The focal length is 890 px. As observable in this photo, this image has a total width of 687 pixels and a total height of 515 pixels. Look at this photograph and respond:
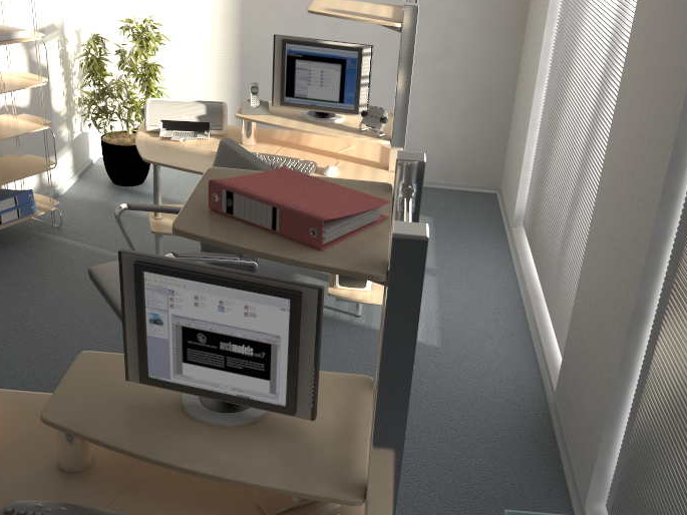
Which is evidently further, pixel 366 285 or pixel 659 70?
pixel 366 285

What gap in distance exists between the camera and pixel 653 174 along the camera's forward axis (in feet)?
9.51

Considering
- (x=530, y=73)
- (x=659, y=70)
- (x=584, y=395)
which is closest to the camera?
(x=659, y=70)

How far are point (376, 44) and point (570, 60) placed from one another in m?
1.80

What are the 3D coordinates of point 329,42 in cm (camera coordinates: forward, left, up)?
(465, 7, 110)

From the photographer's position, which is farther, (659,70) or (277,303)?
(659,70)

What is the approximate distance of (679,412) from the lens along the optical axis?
103 inches

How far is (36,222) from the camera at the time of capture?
5.54 m

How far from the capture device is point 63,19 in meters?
5.86

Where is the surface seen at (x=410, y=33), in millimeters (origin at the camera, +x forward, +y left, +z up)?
(4348, -327, 1079)

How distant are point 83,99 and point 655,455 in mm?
4476

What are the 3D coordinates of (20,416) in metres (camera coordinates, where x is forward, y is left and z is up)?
(2.52, 0.90, -0.45)

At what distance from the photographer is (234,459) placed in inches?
84.7

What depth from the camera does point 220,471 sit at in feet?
6.91

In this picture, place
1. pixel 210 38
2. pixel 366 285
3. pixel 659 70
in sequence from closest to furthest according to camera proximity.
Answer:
pixel 659 70 < pixel 366 285 < pixel 210 38

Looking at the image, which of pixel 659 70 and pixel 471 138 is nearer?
pixel 659 70

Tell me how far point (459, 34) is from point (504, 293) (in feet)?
6.72

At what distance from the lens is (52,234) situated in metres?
5.40

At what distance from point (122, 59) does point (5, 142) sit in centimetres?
89

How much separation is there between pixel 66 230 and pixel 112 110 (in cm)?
96

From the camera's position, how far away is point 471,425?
3868 mm

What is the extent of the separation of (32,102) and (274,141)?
1697mm

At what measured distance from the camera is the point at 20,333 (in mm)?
4346
